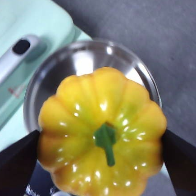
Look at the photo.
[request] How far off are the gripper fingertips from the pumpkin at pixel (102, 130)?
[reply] 2.9 cm.
